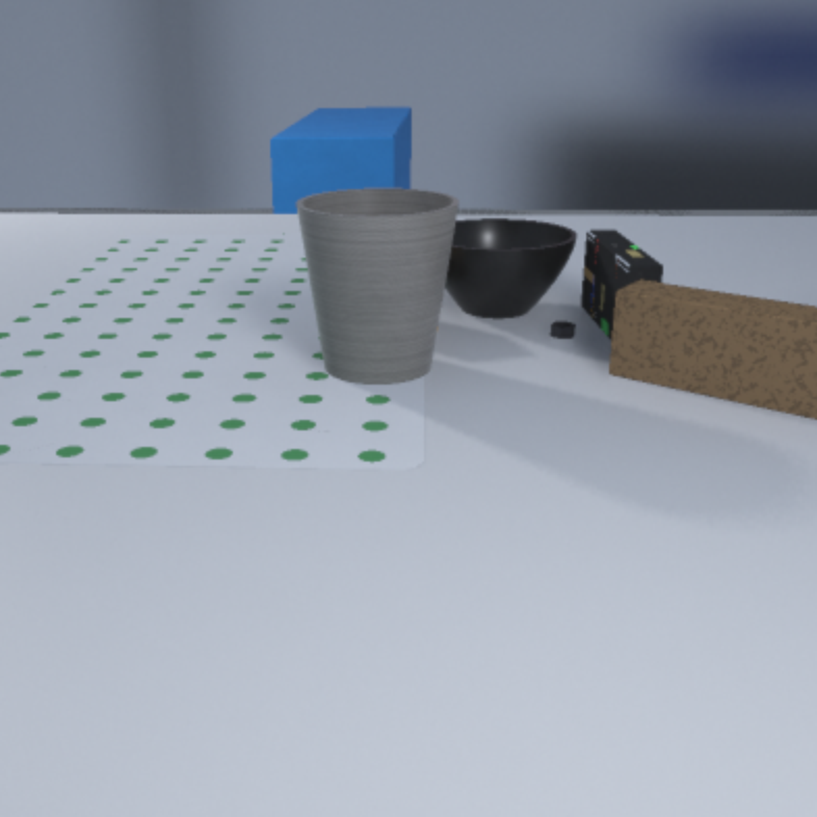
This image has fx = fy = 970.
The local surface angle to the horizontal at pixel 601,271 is 90 deg.
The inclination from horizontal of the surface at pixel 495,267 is 71 deg.
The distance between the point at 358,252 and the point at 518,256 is 0.136 m.
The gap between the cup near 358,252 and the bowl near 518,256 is 0.048 m.
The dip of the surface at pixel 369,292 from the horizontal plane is 82 deg.
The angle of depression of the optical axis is 22 deg.
